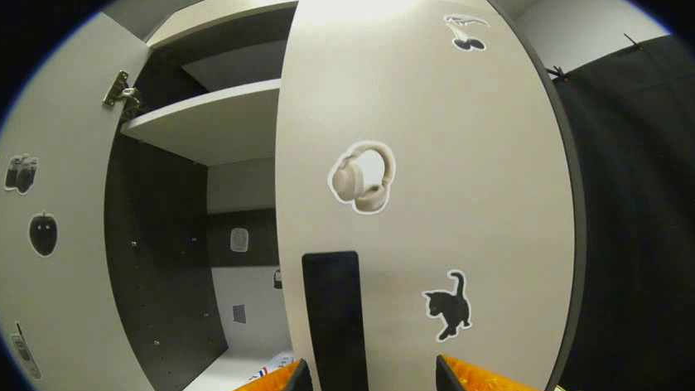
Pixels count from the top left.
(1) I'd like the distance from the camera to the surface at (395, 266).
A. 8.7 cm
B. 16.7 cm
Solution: B
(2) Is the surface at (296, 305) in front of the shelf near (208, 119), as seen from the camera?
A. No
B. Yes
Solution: B
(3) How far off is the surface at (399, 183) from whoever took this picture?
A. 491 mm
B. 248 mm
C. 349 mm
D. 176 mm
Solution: D
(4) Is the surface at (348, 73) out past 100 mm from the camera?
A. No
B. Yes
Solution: B
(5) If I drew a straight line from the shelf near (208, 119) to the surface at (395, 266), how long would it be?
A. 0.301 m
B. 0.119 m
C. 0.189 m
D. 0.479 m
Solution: A
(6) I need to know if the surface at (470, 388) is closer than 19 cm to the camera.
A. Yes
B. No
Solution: A
